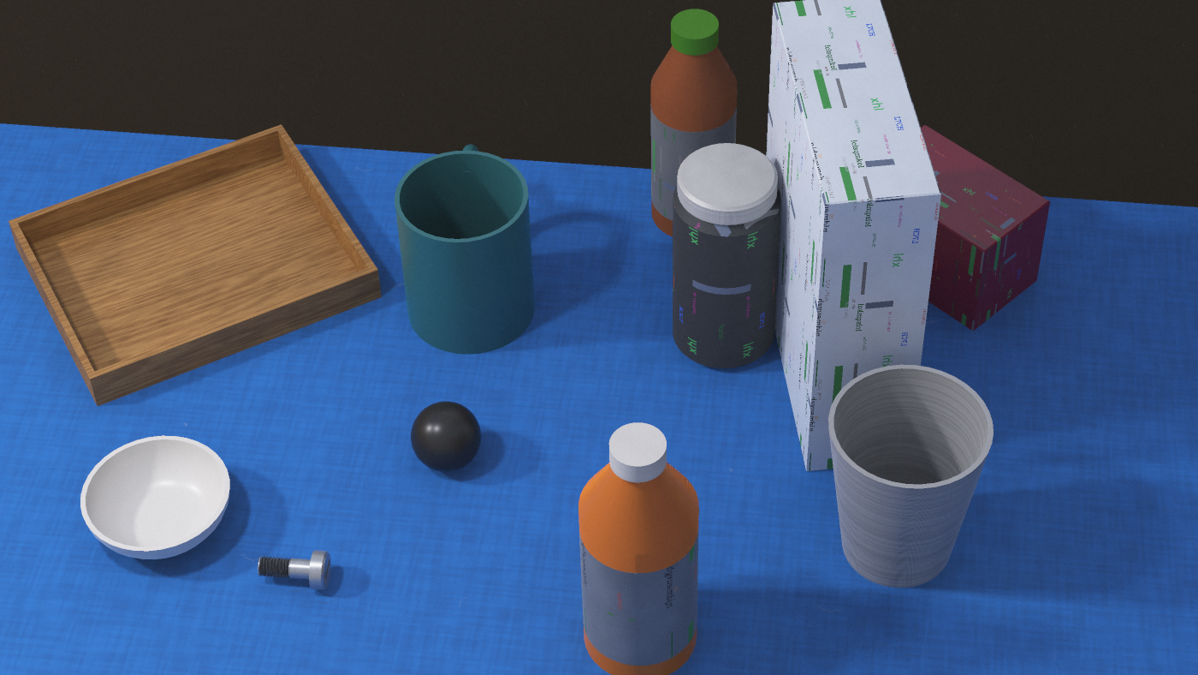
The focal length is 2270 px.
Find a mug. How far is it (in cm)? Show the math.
Position in the image: (466, 273)
Edge pixels: (455, 151), (479, 353)
Size in the image = sqrt((479 - 455)^2 + (353 - 151)^2) = 203 px
True size: about 13.0 cm
Depth = focal length * true size / size in the image = 2270 * 13.0 / 203 = 145.4 cm
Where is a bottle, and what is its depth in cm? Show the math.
Position in the image: (688, 104)
Edge pixels: (651, 122), (735, 122)
Size in the image = 735 - 651 = 84 px
True size: about 5.4 cm
Depth = focal length * true size / size in the image = 2270 * 5.4 / 84 = 145.9 cm
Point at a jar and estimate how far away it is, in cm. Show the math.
Position in the image: (725, 255)
Edge pixels: (673, 255), (778, 255)
Size in the image = 778 - 673 = 105 px
True size: about 6.4 cm
Depth = focal length * true size / size in the image = 2270 * 6.4 / 105 = 138.4 cm
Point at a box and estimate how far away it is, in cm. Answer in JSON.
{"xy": [845, 206], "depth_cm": 122.1}
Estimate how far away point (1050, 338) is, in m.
1.45
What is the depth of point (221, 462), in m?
1.36
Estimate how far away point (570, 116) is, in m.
2.01
